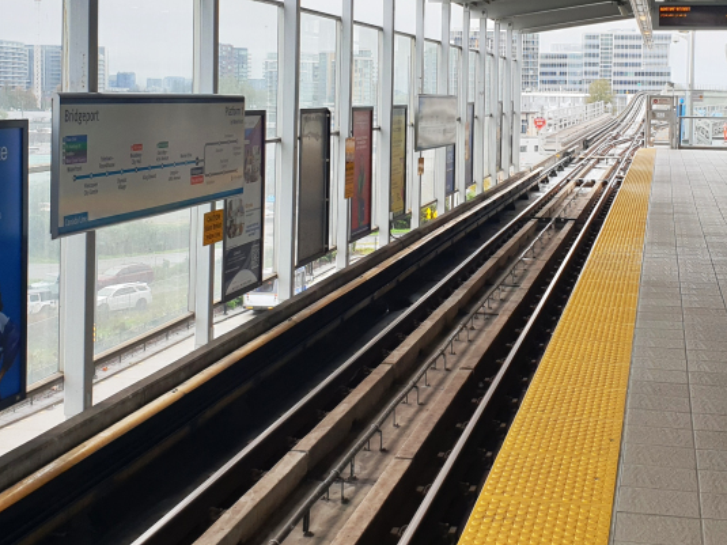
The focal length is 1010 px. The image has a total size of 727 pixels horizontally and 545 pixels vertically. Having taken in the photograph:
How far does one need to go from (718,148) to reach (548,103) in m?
31.9

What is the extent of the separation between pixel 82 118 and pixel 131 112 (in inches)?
21.2

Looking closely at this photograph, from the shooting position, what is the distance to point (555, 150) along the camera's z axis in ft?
128

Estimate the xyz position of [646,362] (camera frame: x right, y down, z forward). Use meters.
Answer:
(1.87, 0.59, 6.63)

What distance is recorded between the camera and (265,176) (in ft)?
32.6

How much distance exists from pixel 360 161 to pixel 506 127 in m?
15.4

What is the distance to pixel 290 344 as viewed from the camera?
395 inches

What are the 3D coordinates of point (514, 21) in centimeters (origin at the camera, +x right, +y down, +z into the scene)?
(375, -626, 2447)

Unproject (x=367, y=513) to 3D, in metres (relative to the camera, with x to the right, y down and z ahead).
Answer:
(0.04, 1.37, 6.06)

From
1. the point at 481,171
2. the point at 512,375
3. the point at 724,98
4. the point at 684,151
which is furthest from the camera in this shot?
the point at 724,98

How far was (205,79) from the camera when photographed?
886 cm

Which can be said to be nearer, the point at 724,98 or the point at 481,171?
the point at 481,171

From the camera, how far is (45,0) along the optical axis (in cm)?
692

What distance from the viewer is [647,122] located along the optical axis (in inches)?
1633

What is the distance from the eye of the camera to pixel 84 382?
24.2 ft

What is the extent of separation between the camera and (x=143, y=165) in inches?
286

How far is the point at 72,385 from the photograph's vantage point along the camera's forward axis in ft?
24.0

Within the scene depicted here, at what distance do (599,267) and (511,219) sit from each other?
9.01 m

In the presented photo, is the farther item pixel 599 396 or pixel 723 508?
pixel 599 396

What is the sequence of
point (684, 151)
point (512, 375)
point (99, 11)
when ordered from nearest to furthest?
point (99, 11)
point (512, 375)
point (684, 151)

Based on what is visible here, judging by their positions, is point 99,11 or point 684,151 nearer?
point 99,11

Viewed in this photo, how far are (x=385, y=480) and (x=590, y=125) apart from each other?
54.7 m

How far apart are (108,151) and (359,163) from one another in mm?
6241
